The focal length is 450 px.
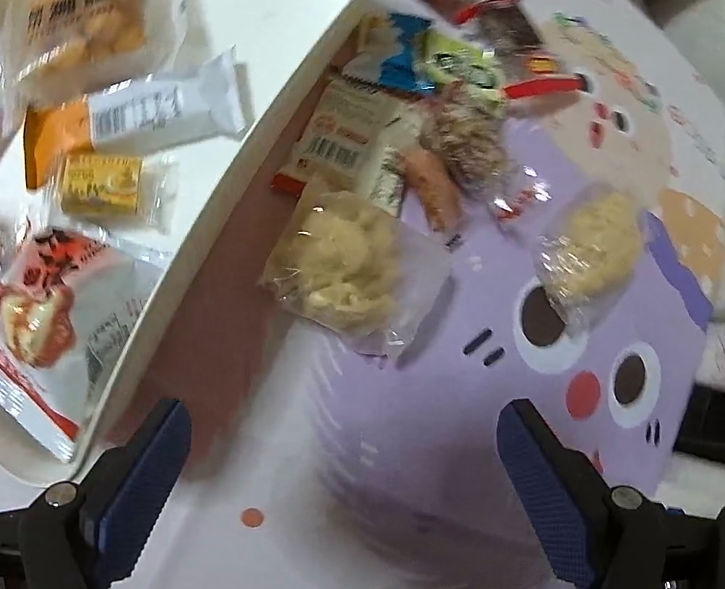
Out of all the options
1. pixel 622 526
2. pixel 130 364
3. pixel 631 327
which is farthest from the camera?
pixel 631 327

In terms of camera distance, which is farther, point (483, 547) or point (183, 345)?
point (483, 547)

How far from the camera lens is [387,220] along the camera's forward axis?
224 mm

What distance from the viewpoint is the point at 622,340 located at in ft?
0.957

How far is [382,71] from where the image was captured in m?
0.232

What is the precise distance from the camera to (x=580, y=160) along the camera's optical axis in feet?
0.957

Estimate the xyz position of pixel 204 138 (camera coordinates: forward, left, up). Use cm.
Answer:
(22.5, 8.7, 8.6)

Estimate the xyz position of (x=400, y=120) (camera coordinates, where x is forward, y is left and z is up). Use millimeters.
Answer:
(237, -22, 97)

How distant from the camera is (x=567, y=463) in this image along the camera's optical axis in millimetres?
84

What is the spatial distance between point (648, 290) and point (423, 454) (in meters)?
0.221

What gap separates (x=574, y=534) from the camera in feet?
0.227

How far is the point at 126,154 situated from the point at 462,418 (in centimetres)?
24.3

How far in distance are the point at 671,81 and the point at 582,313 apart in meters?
0.295

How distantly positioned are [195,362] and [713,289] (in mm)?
439

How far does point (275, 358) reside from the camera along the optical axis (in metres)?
0.230

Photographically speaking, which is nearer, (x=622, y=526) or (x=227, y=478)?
(x=622, y=526)

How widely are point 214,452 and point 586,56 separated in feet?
1.327

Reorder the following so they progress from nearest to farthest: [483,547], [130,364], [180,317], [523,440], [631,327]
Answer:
[523,440]
[130,364]
[180,317]
[483,547]
[631,327]

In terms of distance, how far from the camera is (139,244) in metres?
0.212

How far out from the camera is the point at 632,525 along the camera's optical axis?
0.210ft

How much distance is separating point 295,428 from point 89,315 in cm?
12.2

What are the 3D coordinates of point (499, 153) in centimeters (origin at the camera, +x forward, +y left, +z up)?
(24.2, -8.0, 8.1)

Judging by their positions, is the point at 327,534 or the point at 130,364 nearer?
the point at 130,364
